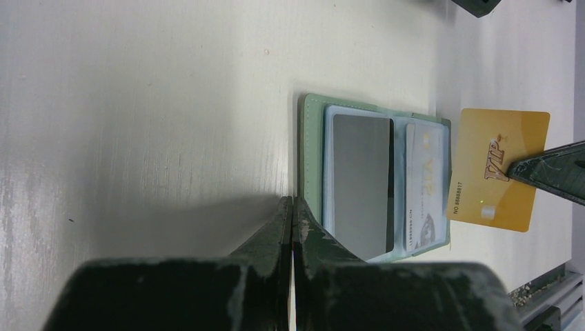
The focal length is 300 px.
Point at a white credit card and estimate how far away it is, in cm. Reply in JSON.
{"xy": [425, 227], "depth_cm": 21.3}
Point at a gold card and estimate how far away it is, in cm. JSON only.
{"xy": [502, 134], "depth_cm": 21.0}
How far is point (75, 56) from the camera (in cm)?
10.0
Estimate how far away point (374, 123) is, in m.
0.178
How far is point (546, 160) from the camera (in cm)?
19.8
